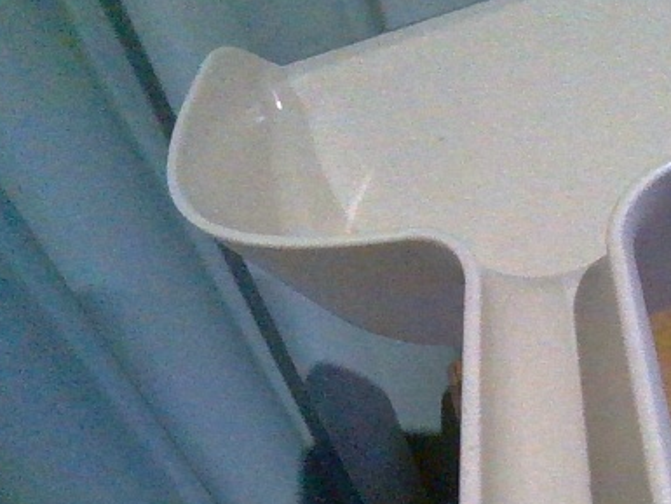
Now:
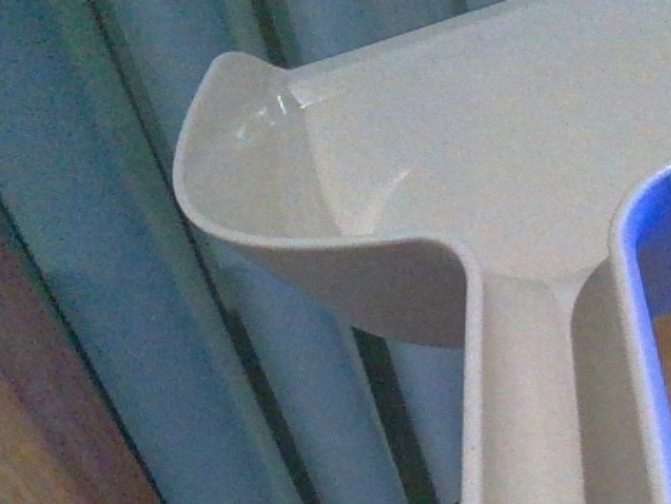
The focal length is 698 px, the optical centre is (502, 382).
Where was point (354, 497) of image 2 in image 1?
out of view
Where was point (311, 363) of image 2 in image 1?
[211, 387]
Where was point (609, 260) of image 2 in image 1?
moved
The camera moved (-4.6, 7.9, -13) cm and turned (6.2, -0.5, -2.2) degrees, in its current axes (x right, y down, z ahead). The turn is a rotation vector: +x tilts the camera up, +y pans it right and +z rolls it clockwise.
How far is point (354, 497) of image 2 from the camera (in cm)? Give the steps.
Same point in image 1: out of view, so can't triangulate
Estimated depth ≈ 80.0 cm
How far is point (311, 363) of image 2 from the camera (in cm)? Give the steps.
Same point in image 1: (211, 387)
Lens distortion: small
Without the rotation = (211, 387) rotated by (-6.2, 0.5, 2.2) degrees = (215, 452)
Parallax in x = 215 − 311 = -96 px
Pixels from centre = 215 − 502 = -287 px
Depth = (focal length × move right − pixels from centre × move ahead) / parallax = (698 × (-4.6) − (-287) × (-13)) / (-96) = (-3210.8 − 3731) / (-96) = -6941.8 / (-96) = 72.3 cm
